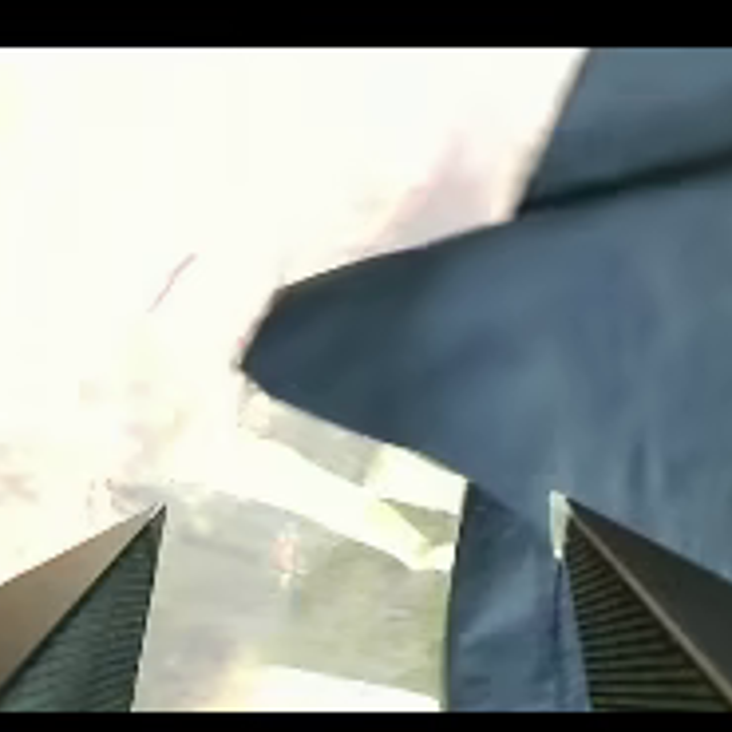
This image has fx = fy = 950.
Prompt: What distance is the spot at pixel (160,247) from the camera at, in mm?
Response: 199 millimetres.

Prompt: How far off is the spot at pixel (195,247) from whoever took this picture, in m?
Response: 0.203 metres.

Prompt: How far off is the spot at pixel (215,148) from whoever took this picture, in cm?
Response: 19.6 centimetres.

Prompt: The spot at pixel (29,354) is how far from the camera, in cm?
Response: 19.4 centimetres.

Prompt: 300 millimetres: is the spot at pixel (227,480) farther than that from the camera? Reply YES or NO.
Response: NO.

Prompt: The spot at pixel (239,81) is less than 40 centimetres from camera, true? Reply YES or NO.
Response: YES.

